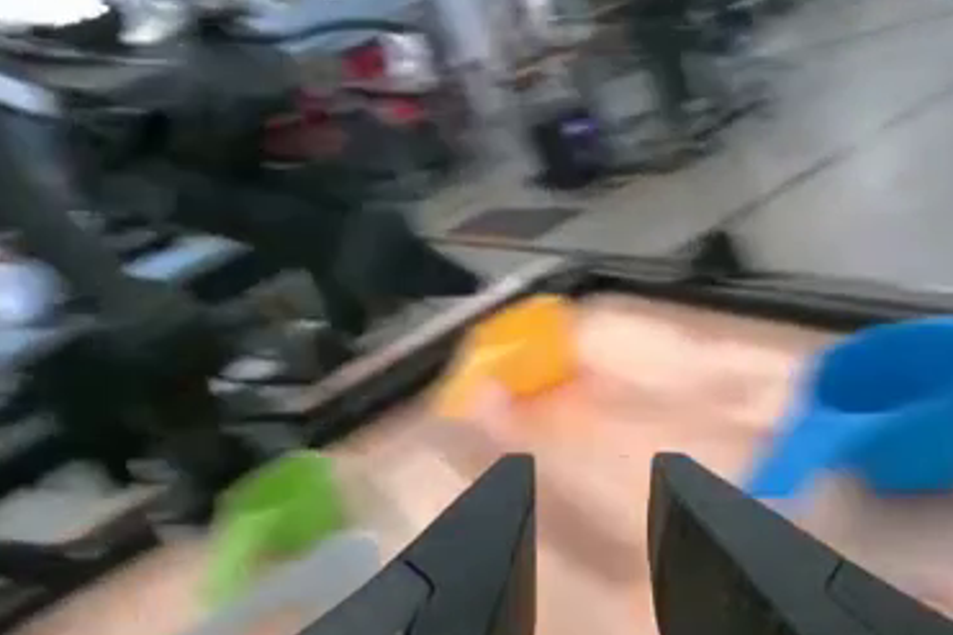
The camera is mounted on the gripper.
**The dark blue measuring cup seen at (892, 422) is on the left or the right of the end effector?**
Horizontally, the dark blue measuring cup seen at (892, 422) is offset from the gripper to the right.

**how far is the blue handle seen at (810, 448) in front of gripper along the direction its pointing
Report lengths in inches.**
The axial distance from the jaws to the blue handle seen at (810, 448) is 8.4 inches.

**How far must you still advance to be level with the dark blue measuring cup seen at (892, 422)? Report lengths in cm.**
Ignoring sideways offset, the dark blue measuring cup seen at (892, 422) is ahead of the fingertips along the tool axis by 21.1 centimeters.

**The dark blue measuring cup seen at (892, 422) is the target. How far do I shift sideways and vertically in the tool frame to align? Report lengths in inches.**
Aligning the claw with the dark blue measuring cup seen at (892, 422) in gripper coordinates takes 5.5 inches right and 3.5 inches down.

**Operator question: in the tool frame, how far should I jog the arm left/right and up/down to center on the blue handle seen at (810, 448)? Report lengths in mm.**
Aligning the claw with the blue handle seen at (810, 448) in gripper coordinates takes 108 millimeters right and 103 millimeters down.

